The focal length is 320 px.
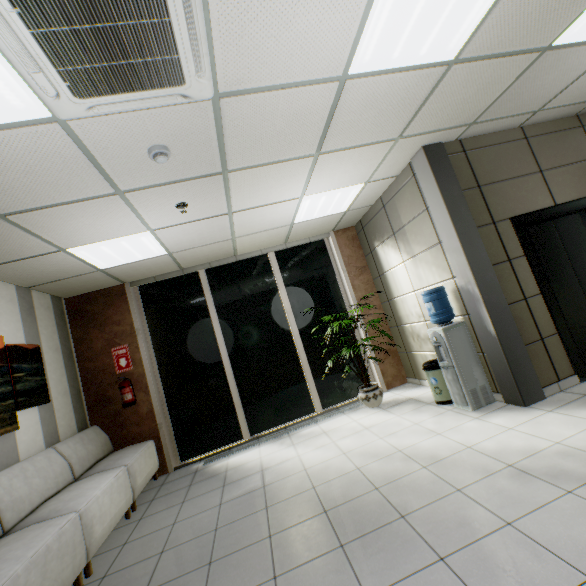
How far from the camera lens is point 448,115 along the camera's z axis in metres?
3.40

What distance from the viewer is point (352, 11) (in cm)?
190

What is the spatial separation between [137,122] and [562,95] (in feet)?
15.5

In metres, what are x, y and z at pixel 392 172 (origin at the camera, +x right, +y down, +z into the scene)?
(1.42, -1.72, 4.47)

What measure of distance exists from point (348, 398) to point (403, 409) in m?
1.56

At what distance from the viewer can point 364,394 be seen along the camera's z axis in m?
5.28

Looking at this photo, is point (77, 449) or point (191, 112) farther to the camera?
point (77, 449)

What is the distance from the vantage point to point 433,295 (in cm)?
408

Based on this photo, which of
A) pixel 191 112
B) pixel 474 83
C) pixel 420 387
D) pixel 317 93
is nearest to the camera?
pixel 191 112

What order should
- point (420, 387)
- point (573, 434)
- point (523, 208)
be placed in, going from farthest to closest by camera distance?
point (420, 387) > point (523, 208) > point (573, 434)

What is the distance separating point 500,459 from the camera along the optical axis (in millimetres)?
2724

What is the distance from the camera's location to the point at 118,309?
5.71m

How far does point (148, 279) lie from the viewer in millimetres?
5864

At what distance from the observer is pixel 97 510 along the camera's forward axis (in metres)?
3.32

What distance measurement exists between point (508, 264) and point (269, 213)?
317cm

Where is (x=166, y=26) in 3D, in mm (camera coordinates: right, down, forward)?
(-651, -1379, 1638)

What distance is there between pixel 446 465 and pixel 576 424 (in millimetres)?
1237

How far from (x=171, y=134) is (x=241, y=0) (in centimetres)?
111

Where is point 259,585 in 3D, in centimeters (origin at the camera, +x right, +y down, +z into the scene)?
(-22, 198, 222)

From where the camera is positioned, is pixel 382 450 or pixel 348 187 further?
pixel 348 187

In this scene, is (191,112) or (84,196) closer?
(191,112)

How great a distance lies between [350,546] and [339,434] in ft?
7.57

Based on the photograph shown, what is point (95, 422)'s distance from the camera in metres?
5.37
